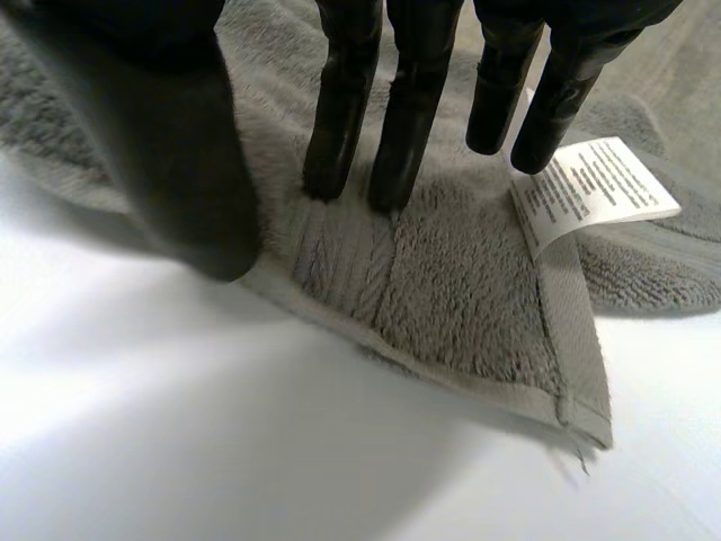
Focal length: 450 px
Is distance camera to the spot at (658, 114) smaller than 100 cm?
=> Yes.
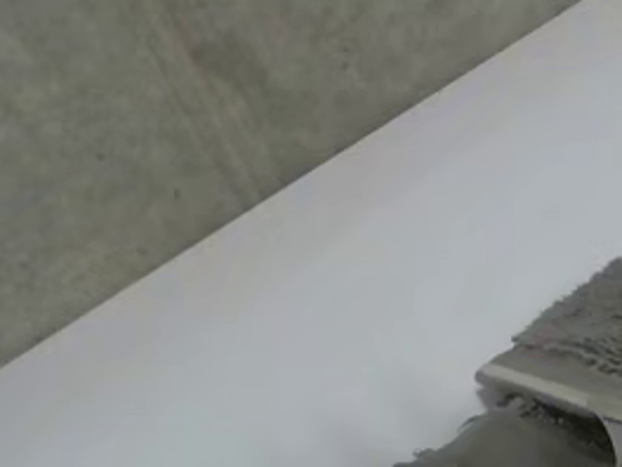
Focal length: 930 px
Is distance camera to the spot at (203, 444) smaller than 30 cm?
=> No.
